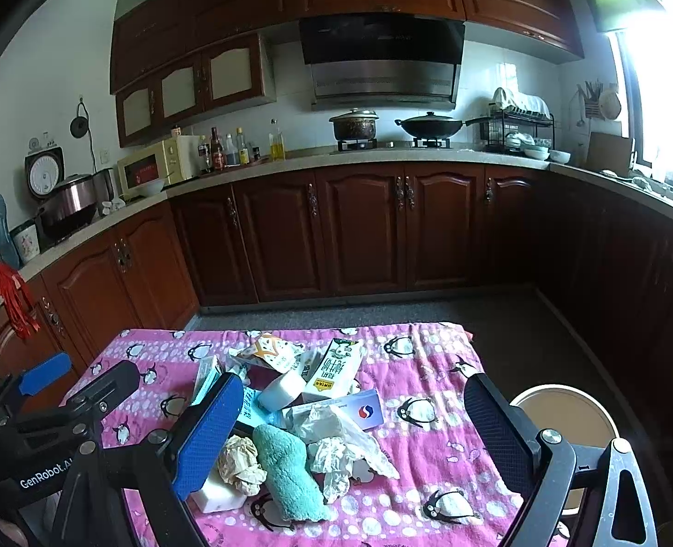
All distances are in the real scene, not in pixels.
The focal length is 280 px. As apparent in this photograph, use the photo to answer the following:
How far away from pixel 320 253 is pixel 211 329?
2.373ft

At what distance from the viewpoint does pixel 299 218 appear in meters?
1.320

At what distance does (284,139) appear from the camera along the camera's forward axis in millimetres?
1636

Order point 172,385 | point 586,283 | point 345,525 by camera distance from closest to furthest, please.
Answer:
1. point 345,525
2. point 172,385
3. point 586,283

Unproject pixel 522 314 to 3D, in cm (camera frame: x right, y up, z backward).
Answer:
(98.5, -19.7, -127.1)

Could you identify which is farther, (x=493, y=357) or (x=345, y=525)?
(x=493, y=357)

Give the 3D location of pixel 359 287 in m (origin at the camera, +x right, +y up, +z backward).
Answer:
(0.117, -0.072, -1.474)

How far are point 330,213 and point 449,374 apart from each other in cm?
103.5

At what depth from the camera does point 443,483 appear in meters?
0.232

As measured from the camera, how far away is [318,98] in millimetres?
1487

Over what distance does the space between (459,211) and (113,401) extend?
140.6cm

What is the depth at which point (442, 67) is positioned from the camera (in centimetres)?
130.4

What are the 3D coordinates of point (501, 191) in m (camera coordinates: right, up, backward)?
(0.804, 0.424, -1.197)

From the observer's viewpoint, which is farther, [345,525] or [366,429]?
[366,429]

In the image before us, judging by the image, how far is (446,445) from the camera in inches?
10.92

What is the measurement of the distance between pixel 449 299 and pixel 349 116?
3.604ft

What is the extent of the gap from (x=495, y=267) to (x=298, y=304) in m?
1.093

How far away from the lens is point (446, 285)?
1442mm

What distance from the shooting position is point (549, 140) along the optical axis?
4.314 ft

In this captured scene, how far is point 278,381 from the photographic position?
34.8 centimetres

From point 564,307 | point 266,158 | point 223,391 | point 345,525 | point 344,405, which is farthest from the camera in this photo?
point 266,158

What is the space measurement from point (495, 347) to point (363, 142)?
120.1cm

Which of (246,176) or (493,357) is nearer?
(493,357)
